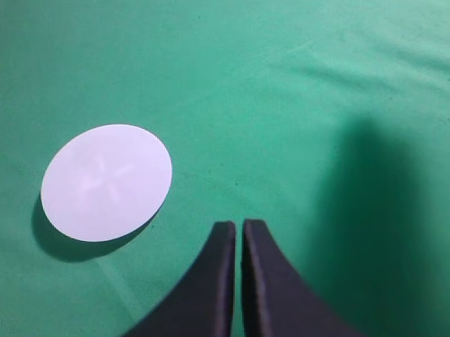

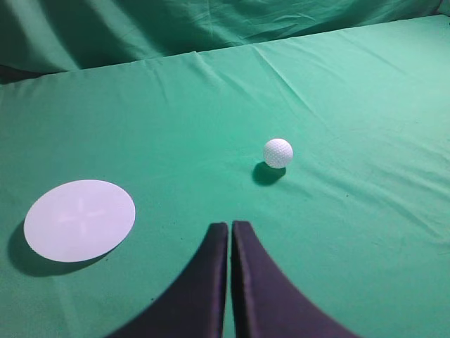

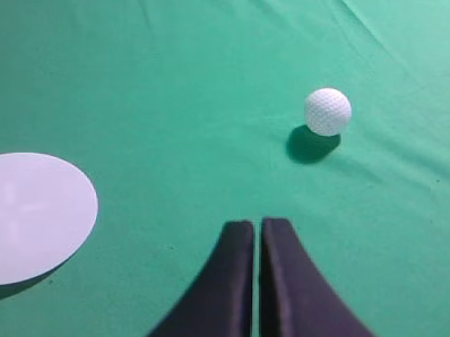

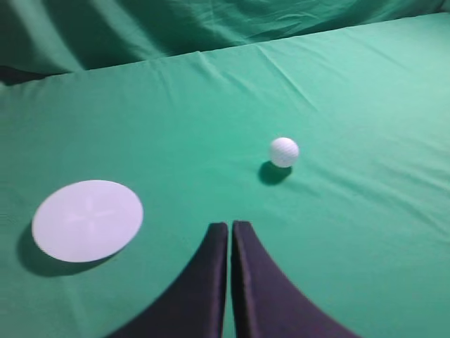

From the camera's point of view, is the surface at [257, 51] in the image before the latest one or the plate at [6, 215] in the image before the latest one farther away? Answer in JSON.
{"estimate": "surface at [257, 51] in the image before the latest one"}
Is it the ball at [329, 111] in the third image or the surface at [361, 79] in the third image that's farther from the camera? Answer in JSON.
{"estimate": "surface at [361, 79] in the third image"}
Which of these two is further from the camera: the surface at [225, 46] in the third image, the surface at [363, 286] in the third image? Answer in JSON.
{"estimate": "surface at [225, 46] in the third image"}
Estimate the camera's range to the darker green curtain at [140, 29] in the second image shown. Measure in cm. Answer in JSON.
{"estimate_cm": 71.8}
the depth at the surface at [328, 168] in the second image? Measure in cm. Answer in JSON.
{"estimate_cm": 46.8}
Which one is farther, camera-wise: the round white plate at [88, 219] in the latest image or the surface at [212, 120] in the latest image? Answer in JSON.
{"estimate": "surface at [212, 120] in the latest image"}
